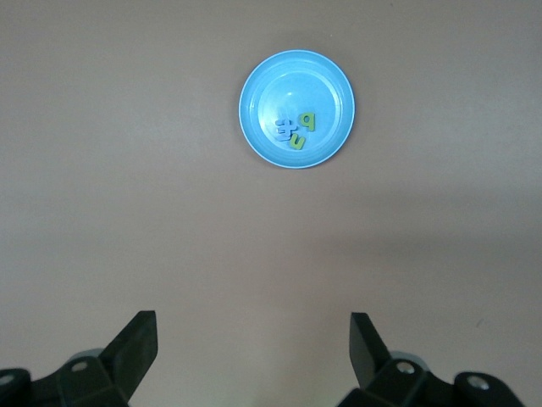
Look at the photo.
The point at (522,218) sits 59.0 cm from the camera.
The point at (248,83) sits 56.6 cm from the camera.
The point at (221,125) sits 60.0 cm from the camera.
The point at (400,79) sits 56.7 cm from the camera.
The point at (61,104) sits 61.3 cm from the camera.
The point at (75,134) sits 62.0 cm from the camera.
